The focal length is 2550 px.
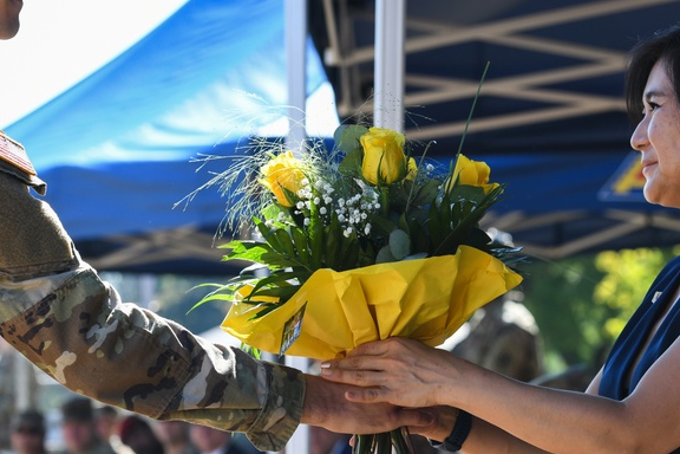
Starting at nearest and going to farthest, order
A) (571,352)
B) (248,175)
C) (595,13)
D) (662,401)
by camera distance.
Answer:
(662,401)
(248,175)
(595,13)
(571,352)

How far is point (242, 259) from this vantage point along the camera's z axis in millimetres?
5698

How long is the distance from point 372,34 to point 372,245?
649 cm

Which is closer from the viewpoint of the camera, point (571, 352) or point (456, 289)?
point (456, 289)

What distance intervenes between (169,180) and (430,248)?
6.05 m

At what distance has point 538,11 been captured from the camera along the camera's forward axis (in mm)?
11502

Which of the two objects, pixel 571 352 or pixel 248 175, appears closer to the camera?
pixel 248 175

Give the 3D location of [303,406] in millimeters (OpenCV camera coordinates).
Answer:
(-76, 378, 5385)

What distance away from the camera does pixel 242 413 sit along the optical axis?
17.0ft

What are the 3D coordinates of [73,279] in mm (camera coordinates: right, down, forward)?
(-483, 95, 4616)

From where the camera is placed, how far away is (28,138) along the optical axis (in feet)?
40.6

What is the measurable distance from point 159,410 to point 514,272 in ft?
3.14

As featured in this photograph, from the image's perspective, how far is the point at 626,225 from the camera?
2112 centimetres

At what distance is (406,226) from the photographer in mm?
5363

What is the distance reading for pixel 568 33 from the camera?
39.6 ft

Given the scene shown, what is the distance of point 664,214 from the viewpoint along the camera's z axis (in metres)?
19.5

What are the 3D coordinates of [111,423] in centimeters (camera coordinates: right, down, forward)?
(-220, 189, 2456)

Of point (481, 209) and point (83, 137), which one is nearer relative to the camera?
point (481, 209)

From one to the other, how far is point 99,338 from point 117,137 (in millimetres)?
7081

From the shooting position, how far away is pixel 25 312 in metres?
4.49

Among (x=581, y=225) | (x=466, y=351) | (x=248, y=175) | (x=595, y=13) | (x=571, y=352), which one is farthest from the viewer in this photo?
(x=571, y=352)

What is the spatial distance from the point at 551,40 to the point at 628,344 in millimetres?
6847

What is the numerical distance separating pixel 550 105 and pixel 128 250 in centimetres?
565
